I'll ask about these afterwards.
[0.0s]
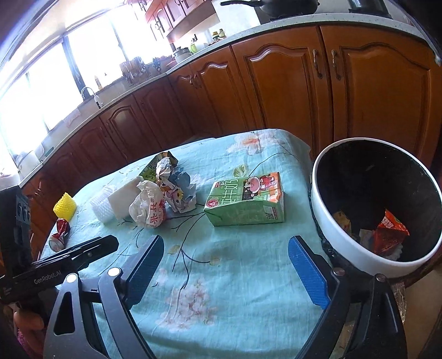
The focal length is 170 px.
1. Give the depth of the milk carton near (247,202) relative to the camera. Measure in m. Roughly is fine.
0.17
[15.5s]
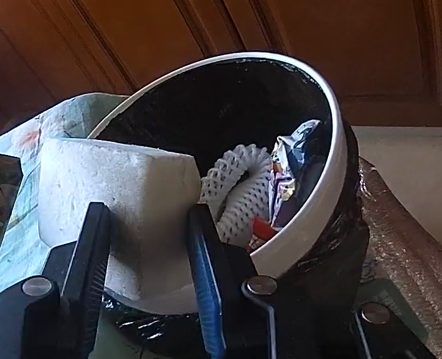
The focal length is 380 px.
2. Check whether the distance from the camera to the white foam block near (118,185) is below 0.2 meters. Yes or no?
yes
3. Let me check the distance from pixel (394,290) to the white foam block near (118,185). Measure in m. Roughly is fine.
0.34
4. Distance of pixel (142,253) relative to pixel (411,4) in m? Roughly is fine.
0.61
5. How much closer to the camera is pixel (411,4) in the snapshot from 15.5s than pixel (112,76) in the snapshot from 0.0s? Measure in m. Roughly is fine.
0.78
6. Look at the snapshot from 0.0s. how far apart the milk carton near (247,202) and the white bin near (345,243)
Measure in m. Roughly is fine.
0.10
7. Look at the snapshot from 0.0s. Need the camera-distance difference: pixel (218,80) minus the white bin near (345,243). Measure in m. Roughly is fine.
0.75
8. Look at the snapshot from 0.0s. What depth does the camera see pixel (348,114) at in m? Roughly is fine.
0.46
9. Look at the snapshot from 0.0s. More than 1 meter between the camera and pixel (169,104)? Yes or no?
yes
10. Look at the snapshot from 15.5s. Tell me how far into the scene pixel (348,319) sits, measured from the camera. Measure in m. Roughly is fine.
0.08
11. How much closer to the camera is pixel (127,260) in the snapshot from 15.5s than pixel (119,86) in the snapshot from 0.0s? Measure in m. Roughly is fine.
1.22
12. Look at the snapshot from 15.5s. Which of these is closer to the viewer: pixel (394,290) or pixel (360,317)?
pixel (360,317)
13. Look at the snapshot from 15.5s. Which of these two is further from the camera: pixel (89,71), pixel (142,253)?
pixel (89,71)
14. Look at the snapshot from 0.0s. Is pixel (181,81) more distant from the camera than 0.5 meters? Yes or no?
yes
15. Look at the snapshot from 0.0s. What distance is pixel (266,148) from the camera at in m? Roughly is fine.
0.28
